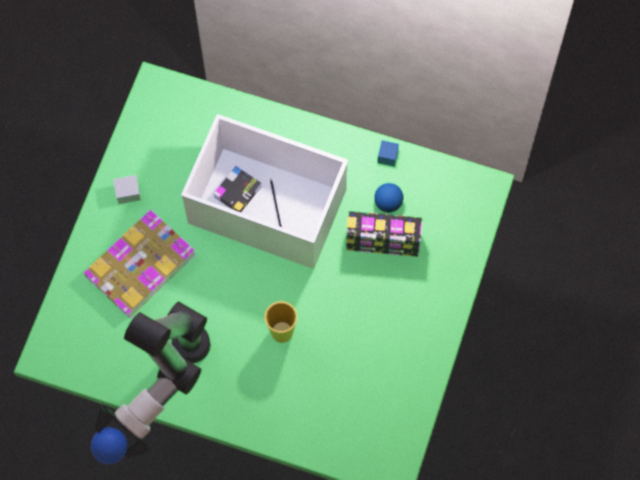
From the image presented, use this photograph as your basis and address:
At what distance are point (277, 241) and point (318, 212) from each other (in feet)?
0.535

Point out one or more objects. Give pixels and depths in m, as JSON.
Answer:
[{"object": "box", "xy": [383, 233], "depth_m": 3.591}]

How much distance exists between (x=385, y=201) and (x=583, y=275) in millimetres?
988

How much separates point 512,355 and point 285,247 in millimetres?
1006

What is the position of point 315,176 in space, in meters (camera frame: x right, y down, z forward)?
(-0.010, -0.141, 3.706)

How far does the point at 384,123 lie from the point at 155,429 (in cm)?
101.5

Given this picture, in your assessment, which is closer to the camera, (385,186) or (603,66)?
(385,186)

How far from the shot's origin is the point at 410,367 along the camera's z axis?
358.6 cm

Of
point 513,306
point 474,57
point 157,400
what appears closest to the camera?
point 157,400

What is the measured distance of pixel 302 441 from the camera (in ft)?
11.581

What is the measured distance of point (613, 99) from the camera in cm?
463.2

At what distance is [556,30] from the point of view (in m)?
3.733

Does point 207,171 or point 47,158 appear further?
point 47,158

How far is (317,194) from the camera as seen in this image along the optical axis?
3.723 meters

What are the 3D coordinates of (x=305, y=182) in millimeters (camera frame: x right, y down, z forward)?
(-32, -128, 3733)

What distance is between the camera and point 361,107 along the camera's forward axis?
4447 millimetres

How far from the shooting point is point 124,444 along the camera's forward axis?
11.101 ft

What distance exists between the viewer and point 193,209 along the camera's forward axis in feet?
11.816
